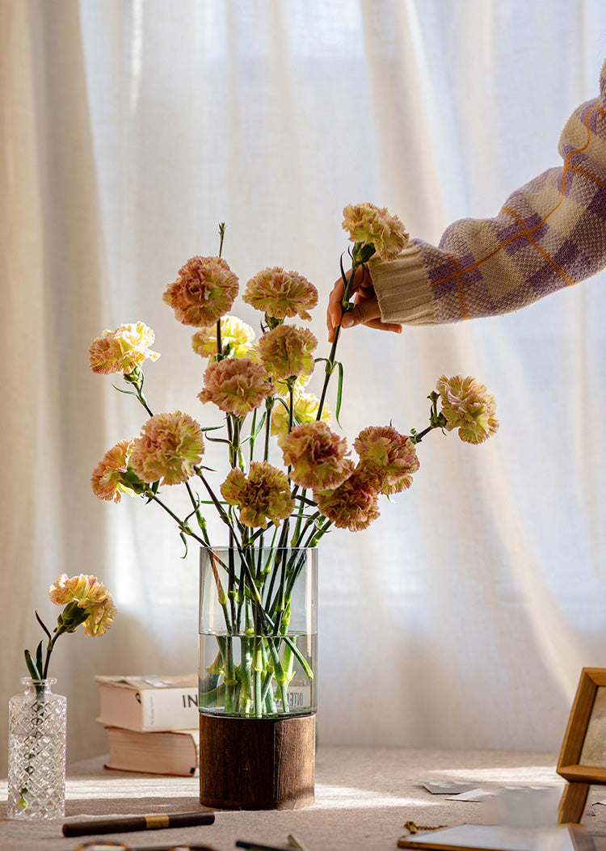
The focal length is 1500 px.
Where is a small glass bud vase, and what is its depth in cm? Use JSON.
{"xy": [36, 751], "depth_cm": 143.5}
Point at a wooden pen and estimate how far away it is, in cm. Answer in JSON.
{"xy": [134, 823], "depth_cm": 132.5}
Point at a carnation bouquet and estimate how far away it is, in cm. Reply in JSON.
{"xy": [252, 450], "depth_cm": 154.4}
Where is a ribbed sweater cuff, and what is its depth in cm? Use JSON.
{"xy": [403, 288], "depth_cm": 147.9}
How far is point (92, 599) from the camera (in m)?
1.459
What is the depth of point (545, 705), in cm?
195.1
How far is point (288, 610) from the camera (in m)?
1.466
